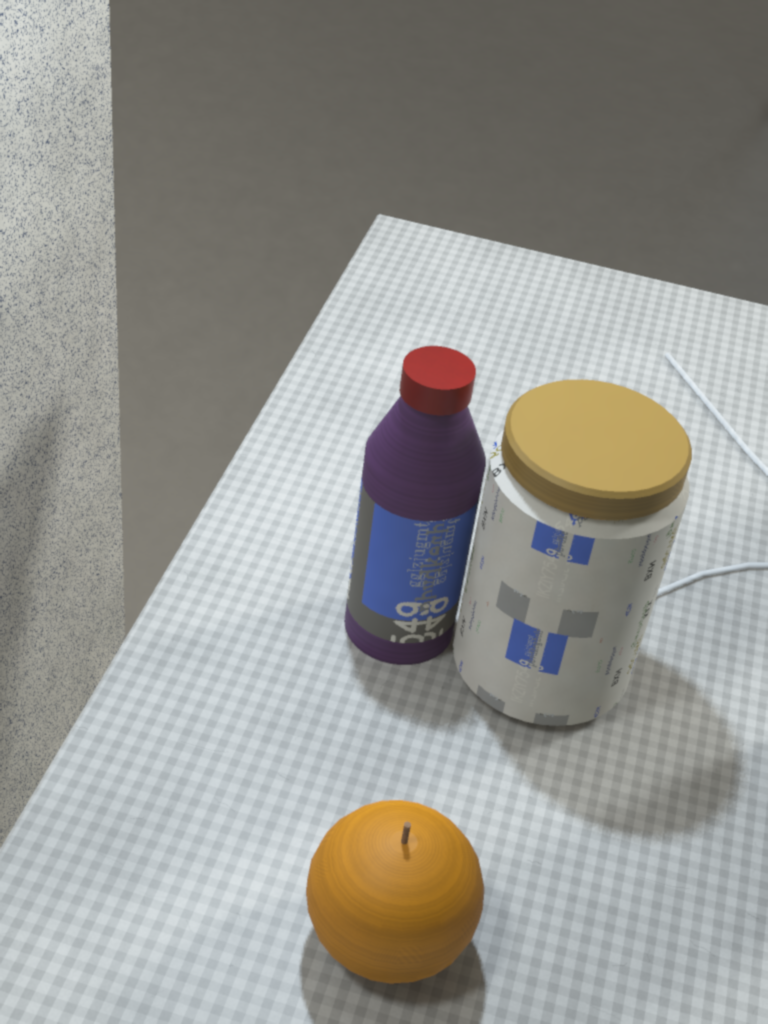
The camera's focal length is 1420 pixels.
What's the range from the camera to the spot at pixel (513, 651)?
~60.6 centimeters
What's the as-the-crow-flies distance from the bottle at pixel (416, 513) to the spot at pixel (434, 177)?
~230.9 centimeters
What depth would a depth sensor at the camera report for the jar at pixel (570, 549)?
~56.0 centimeters
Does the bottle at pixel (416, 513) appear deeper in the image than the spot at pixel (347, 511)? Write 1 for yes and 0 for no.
0
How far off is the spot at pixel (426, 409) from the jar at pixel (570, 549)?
~8.0 centimeters
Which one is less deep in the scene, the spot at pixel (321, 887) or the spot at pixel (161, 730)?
the spot at pixel (321, 887)
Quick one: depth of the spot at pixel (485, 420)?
~80.0 centimeters
